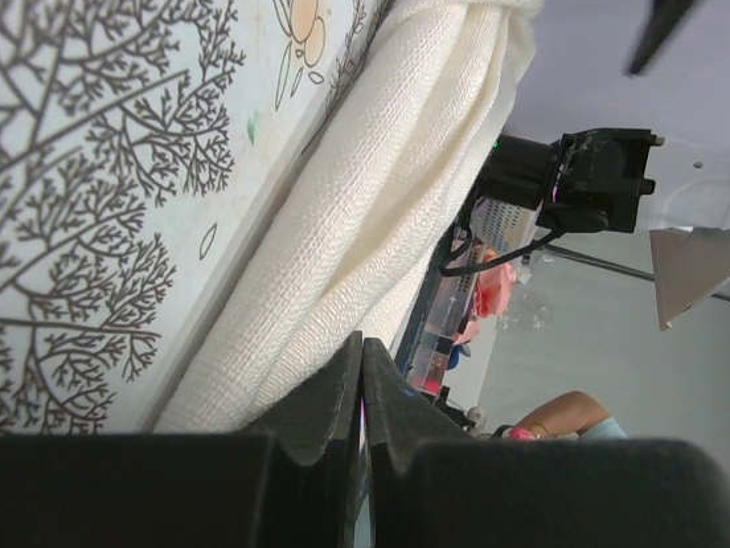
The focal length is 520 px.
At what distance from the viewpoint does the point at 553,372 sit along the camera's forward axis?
8.423ft

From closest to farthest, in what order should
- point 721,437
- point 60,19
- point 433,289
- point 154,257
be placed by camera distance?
point 60,19 → point 154,257 → point 433,289 → point 721,437

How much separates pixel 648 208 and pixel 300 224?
40.9 centimetres

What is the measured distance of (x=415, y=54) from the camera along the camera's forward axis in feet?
0.362

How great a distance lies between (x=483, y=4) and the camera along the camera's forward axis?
0.126 meters

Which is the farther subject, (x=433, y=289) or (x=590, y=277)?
(x=590, y=277)

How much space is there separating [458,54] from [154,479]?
117 millimetres

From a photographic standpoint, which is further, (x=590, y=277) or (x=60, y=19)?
(x=590, y=277)

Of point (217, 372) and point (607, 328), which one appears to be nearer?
point (217, 372)

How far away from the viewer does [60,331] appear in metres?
0.053

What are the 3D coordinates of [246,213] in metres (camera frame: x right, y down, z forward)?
(-0.019, -0.010, 0.086)

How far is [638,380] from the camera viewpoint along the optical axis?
252.8 cm

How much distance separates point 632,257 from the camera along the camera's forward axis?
303.3 cm

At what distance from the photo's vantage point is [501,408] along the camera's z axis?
99.83 inches

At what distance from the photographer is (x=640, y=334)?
8.503 feet

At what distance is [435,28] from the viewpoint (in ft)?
0.374

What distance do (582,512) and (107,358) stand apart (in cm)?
5.4

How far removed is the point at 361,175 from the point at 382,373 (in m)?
0.040

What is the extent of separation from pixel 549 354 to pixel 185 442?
2754mm

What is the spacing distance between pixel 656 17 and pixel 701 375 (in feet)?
9.522

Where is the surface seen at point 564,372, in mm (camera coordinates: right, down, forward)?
(991, 491, 2564)

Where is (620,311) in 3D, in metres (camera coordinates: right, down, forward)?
(1.318, 0.194, 2.654)

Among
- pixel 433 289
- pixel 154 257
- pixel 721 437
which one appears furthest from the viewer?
pixel 721 437
